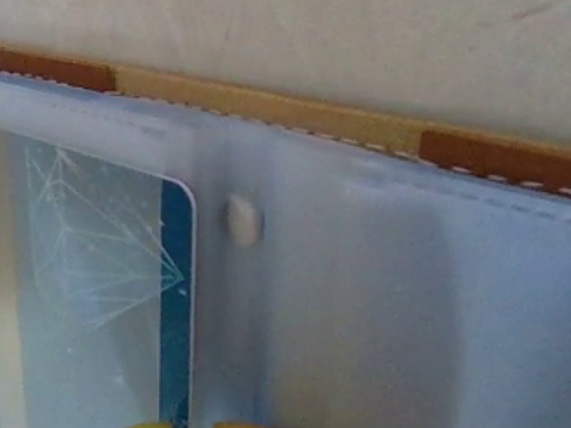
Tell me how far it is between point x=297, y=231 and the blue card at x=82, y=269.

Best guess: 3.9 centimeters.

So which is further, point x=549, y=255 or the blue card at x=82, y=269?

The blue card at x=82, y=269 is farther.

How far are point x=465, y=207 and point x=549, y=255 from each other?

Just about 0.9 centimeters.

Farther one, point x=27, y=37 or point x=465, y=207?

It would be point x=27, y=37.

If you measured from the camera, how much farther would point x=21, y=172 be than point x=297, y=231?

Roughly 2.5 centimeters farther from the camera.

